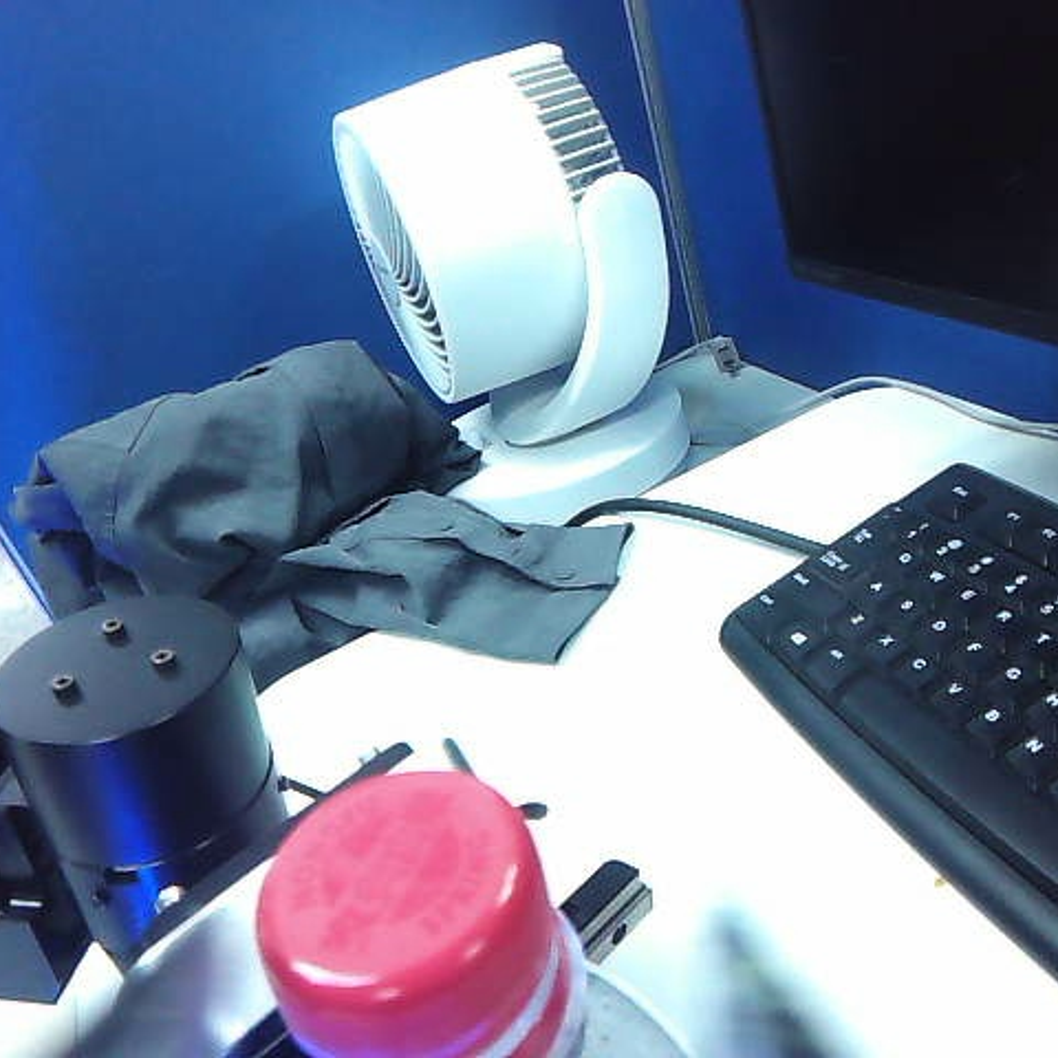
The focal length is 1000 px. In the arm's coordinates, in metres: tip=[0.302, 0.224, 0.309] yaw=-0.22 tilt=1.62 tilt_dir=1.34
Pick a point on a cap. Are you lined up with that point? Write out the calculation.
Cap: at (408, 904)
Spot straight below the gripper: (507, 1014)
Gap right in the image ≈ -0.010 m
Gap up in the image ≈ 0.009 m
Image right, in the arm's axes = (cos(yaw), sin(yaw)) = (cos(-0.22), sin(-0.22)) = (0.976, -0.218)
Image up, in the arm's axes = (-sin(yaw), cos(yaw)) = (0.218, 0.976)
Move = gap right × image right + gap up × image up = -0.010 × (0.976, -0.218) + 0.009 × (0.218, 0.976) = (-0.008, 0.011) m
Goal = tip + move = (0.302, 0.224) + (-0.008, 0.011) = (0.294, 0.235) m
Distance to move = √((-0.008)² + 0.011²) = 0.014 m
Lined up (within 0.02 m)? 0.014 < 0.02, so yes
